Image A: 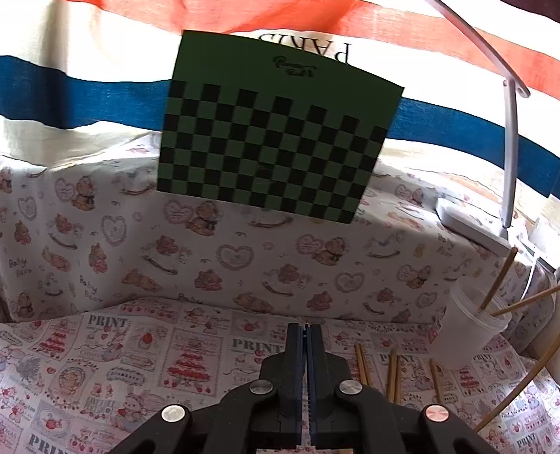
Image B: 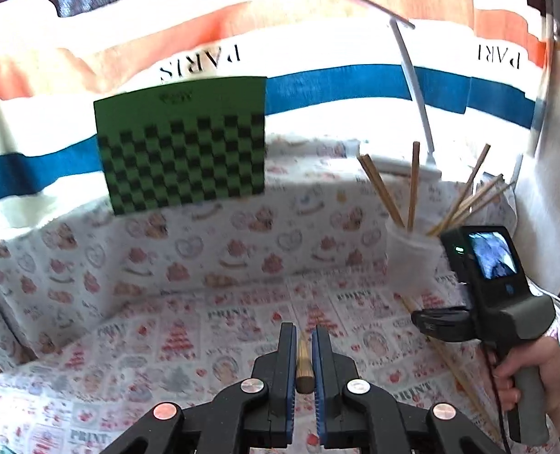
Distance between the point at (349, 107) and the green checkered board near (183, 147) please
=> 28.8 cm.
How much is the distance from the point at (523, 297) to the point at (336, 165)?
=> 30.8 cm.
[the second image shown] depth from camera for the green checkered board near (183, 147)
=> 26.1 cm.
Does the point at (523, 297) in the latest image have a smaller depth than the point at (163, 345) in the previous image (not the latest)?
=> Yes.
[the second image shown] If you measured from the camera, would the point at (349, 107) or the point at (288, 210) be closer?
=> The point at (288, 210).
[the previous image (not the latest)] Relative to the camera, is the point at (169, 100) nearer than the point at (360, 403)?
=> No.
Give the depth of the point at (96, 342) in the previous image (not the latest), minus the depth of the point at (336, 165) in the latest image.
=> -17.1 cm.
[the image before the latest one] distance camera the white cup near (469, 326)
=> 25.9 cm.
